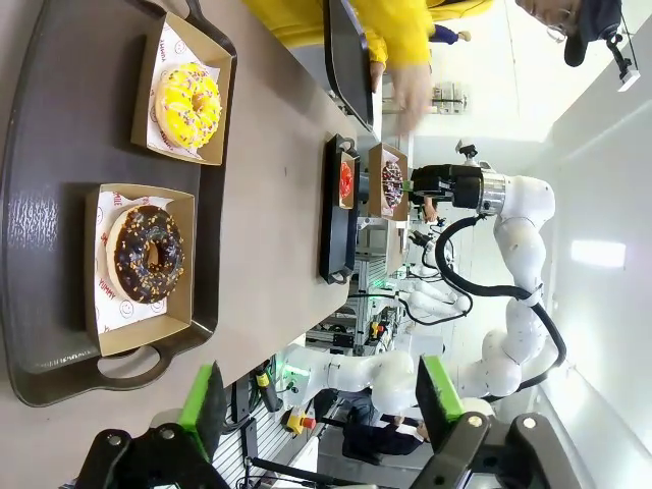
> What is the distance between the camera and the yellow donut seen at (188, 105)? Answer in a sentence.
Relative to the camera, the yellow donut seen at (188, 105) sits at a depth of 33.7 centimeters.
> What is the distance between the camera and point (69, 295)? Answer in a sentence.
Relative to the camera, point (69, 295) sits at a depth of 26.3 centimeters.
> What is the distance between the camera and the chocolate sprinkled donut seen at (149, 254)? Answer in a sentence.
Relative to the camera, the chocolate sprinkled donut seen at (149, 254) sits at a depth of 32.0 centimeters.
